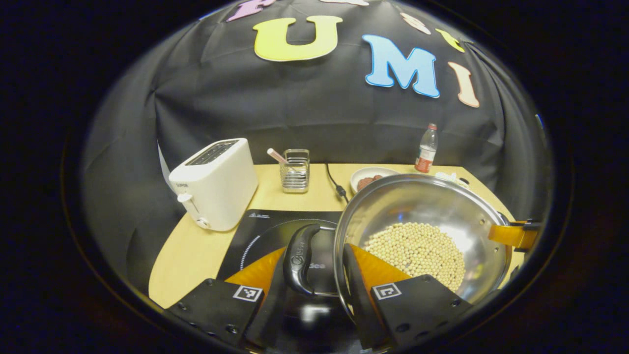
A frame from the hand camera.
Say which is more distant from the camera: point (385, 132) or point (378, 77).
point (385, 132)
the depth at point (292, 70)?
about 15.2 in
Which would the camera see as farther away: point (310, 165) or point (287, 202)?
point (310, 165)
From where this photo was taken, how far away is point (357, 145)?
about 21.9 in
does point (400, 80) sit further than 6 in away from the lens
yes
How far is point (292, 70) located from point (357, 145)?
about 15.1 in
